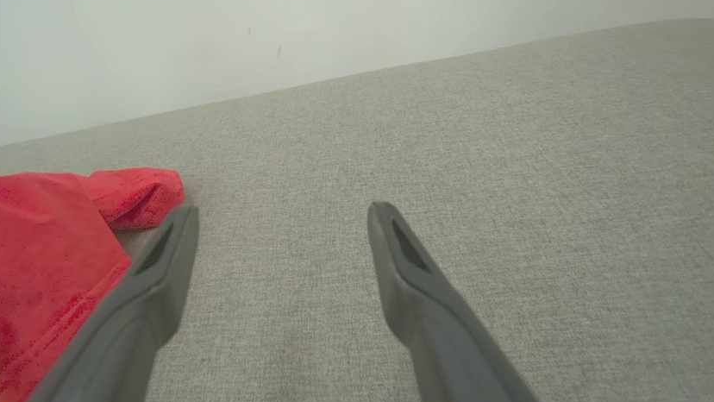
Prompt: Relative to the camera, is the surface at (523, 70) nearer than the surface at (533, 28)?
Response: yep

Prompt: Let me check the distance from the surface at (449, 111) to the surface at (533, 28). Give it in centimeters.
Response: 33.9 centimetres

Prompt: Estimate the real-world distance between the surface at (450, 216) and the surface at (523, 70). Give it in centimeters.
Response: 19.4 centimetres

Prompt: distance from camera to the surface at (449, 111)? Give it in centimeters.
Response: 32.0 centimetres

Prompt: In this picture, how far from the camera is the surface at (90, 379)? Give it in centimeters.
Response: 6.1 centimetres

Prompt: the camera and the surface at (450, 216) less than 14 centimetres apart?
Response: nope

Prompt: Is the surface at (450, 235) in excess of 10 centimetres from the lens?
Response: yep

